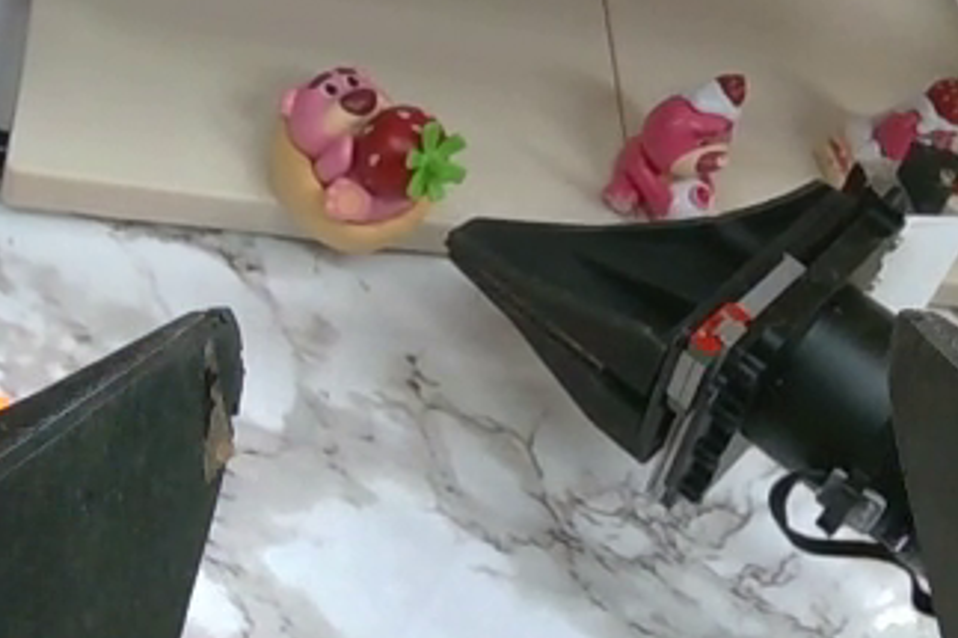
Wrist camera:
Q1. What's the spacing between the jaw tips and the small red-pink toy at 671,161?
A1. 11.6 inches

